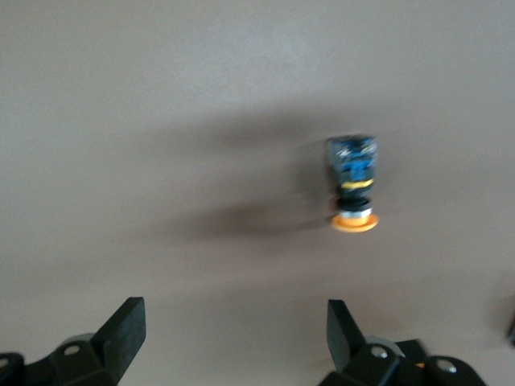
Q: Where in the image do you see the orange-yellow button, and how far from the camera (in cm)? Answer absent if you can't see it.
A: [354, 223], 27.2 centimeters
